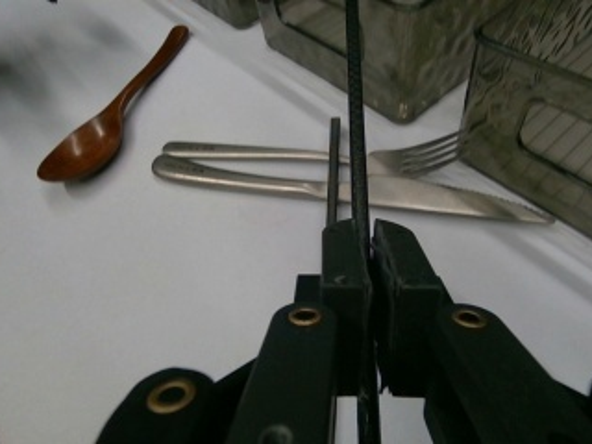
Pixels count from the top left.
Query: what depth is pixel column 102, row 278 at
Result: Estimated at 22.5 cm.
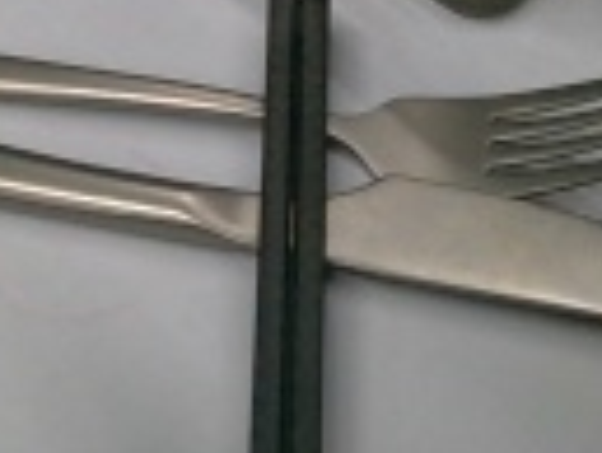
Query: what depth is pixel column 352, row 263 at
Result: Estimated at 18.1 cm.
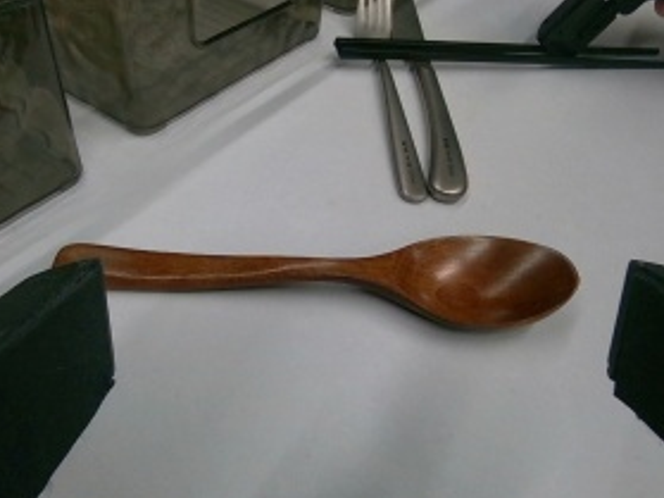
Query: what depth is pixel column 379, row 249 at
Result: Estimated at 21.0 cm.
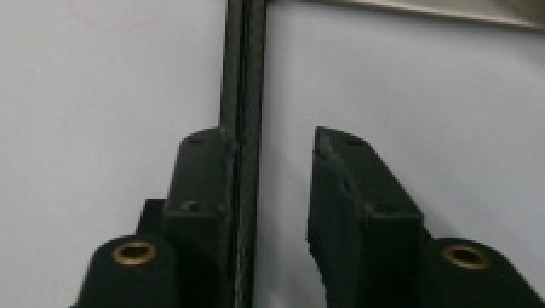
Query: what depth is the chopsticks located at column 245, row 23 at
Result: Estimated at 14.8 cm.
